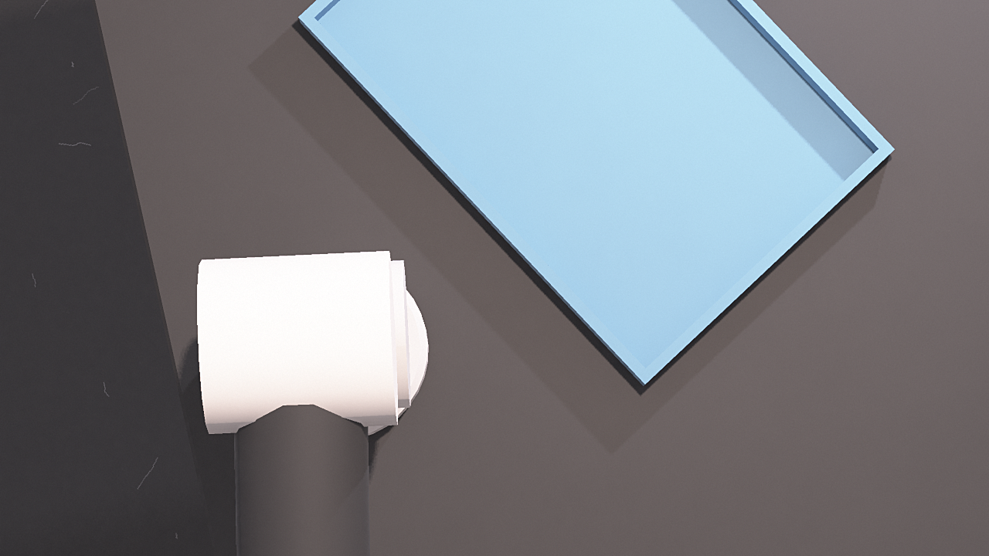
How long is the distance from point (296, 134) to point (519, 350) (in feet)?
0.57

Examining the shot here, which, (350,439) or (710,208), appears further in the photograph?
(710,208)

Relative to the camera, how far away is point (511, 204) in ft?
6.41

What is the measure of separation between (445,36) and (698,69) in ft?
0.47

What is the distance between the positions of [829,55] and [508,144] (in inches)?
7.30

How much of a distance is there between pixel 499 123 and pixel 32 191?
0.98 meters

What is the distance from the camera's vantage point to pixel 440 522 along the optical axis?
1943mm

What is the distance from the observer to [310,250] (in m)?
1.95

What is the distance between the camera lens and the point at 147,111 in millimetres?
1959

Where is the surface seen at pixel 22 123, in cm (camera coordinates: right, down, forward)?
(-38.3, -12.6, 286.4)

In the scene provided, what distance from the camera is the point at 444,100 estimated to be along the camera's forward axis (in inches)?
77.04

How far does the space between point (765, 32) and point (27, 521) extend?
3.573 ft

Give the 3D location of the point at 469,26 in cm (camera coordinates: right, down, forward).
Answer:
(-1.4, -14.0, 196.0)

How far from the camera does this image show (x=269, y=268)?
4.977 ft

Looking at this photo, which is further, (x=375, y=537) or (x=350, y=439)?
(x=375, y=537)

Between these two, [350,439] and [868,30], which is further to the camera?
[868,30]

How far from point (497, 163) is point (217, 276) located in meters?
0.46

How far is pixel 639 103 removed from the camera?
1957 millimetres

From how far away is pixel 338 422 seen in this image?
4.970 feet

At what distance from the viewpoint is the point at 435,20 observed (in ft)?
6.43

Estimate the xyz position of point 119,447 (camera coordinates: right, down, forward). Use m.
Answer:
(-0.302, 0.137, 2.845)
